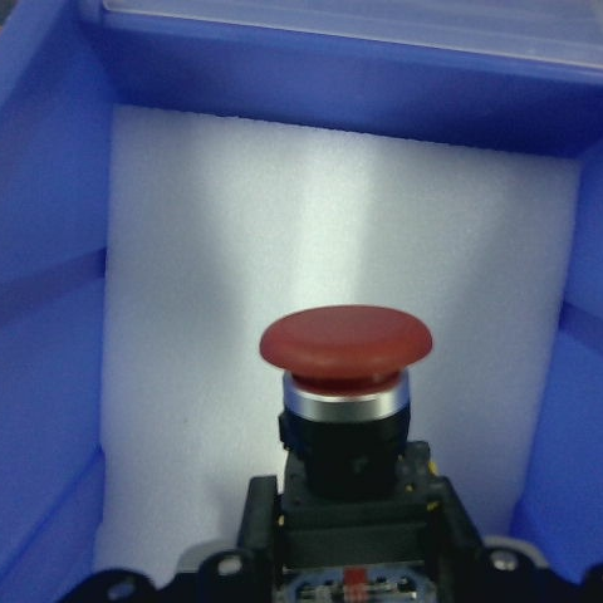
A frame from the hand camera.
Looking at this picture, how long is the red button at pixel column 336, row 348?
approx. 4 centimeters
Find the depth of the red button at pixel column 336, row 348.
approx. 13 centimeters
